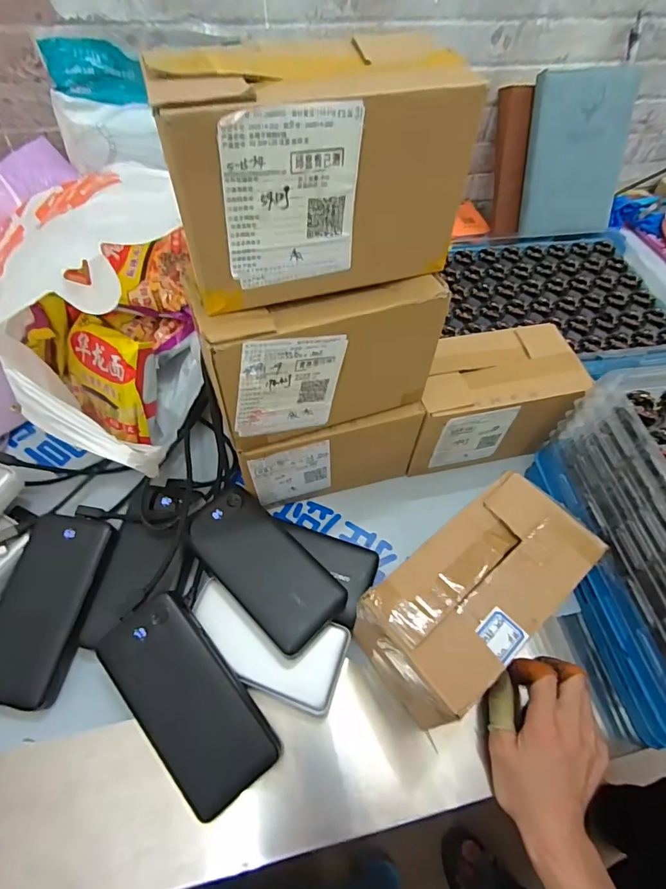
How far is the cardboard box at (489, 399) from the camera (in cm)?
49.9
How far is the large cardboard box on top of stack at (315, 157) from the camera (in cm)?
29.9
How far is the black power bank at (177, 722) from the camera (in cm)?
35.9
